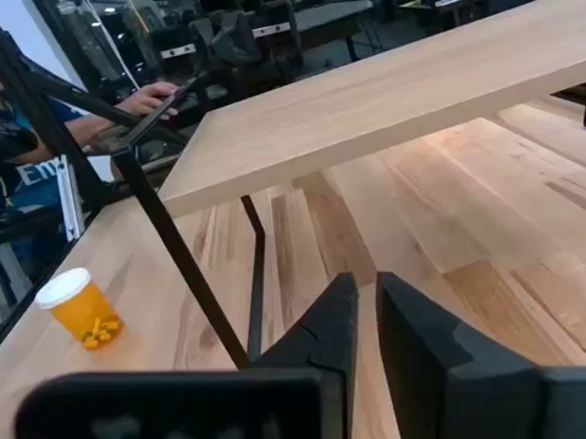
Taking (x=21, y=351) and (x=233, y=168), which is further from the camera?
(x=21, y=351)

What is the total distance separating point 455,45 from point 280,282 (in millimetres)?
244

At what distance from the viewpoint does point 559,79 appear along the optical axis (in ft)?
0.625

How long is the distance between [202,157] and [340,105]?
96 mm

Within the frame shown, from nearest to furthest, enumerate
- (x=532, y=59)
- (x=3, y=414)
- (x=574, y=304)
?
(x=532, y=59), (x=574, y=304), (x=3, y=414)

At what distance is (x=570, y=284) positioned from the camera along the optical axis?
9.79 inches

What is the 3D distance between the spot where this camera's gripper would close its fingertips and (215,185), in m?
0.129

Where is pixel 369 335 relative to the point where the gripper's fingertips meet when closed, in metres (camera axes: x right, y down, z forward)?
(0.032, 0.063, 0.168)

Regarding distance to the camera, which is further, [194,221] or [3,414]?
[194,221]

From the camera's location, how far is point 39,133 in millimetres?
708

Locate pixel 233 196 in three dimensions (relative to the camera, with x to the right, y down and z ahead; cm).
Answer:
(-3.1, -1.2, 21.7)

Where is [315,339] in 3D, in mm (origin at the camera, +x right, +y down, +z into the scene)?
(4, 21, 68)

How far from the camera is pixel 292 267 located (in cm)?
37.6

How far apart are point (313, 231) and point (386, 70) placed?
0.594ft

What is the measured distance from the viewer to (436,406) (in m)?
0.060

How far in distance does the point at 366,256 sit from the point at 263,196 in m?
0.217

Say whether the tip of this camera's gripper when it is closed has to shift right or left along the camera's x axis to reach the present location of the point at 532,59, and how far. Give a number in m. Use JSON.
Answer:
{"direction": "right", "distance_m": 0.116}

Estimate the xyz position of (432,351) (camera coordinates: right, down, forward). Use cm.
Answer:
(2.2, 2.1, 6.2)

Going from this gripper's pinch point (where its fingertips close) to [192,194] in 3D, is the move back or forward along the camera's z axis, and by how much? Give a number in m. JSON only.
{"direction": "forward", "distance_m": 0.110}

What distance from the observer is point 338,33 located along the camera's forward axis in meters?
1.075

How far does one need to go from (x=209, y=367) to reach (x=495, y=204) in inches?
11.06

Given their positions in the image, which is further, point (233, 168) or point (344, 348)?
point (233, 168)

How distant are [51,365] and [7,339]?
11.1 centimetres

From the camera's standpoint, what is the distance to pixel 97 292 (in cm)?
37.4

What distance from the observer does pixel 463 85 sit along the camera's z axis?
8.52 inches

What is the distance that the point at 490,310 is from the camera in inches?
10.08

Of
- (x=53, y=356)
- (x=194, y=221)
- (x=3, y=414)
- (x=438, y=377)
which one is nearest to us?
(x=438, y=377)
